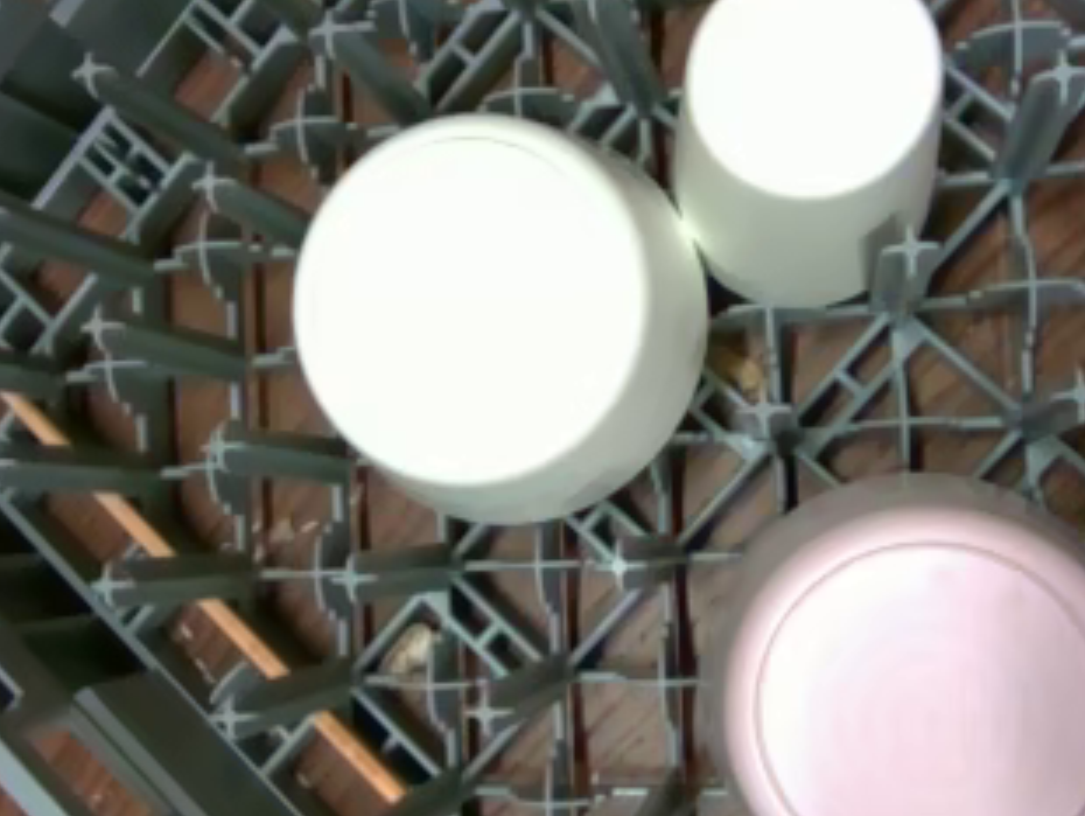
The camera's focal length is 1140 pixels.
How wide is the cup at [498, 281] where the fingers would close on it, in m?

Somewhere near 0.114 m.

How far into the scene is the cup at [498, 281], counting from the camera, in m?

Somewhere near 0.295 m.

